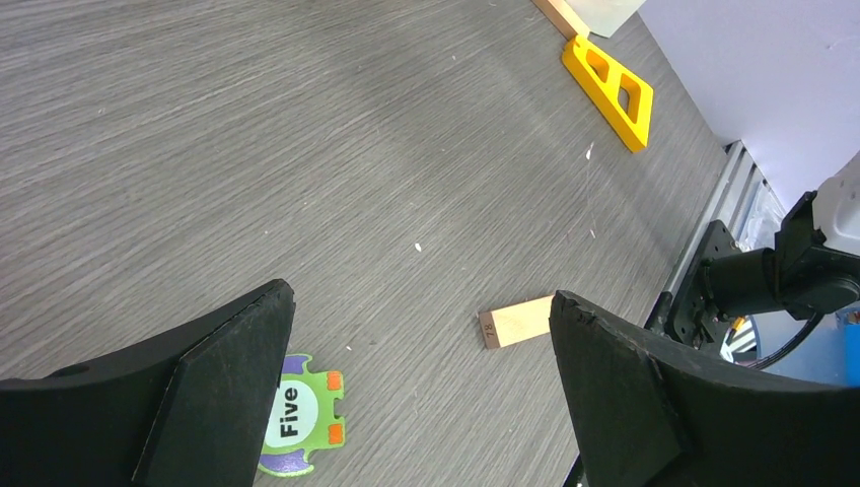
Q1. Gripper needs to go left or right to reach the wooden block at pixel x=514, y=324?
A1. right

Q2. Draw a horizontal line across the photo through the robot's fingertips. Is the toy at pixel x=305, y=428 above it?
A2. no

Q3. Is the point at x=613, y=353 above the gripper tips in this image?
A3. no

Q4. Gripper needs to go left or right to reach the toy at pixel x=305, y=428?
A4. left

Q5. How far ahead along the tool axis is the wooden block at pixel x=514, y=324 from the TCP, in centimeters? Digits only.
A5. 6.7

